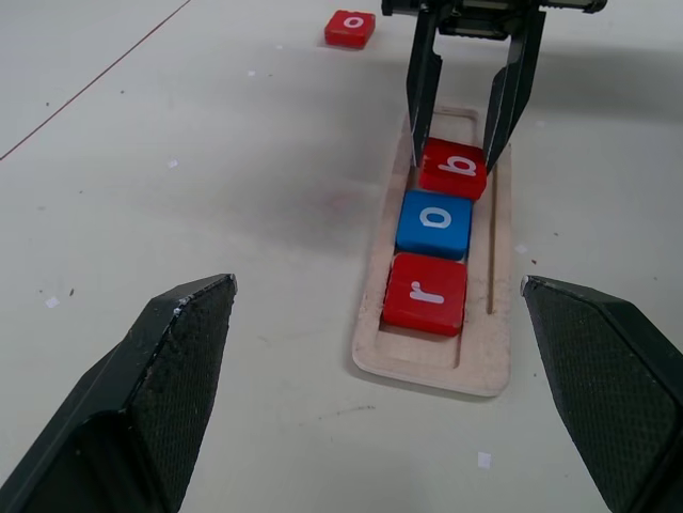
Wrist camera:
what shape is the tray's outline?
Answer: long rectangle with rounded corners
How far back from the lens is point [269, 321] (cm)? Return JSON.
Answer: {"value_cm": 16.6}
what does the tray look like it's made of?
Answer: It looks like it's made of light-coloured wood.
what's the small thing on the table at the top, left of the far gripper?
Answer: a red letter block
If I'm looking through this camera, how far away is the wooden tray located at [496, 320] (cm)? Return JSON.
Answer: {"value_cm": 16.3}
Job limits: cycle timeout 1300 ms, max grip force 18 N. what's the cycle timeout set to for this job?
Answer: The cycle timeout is 1300 ms.
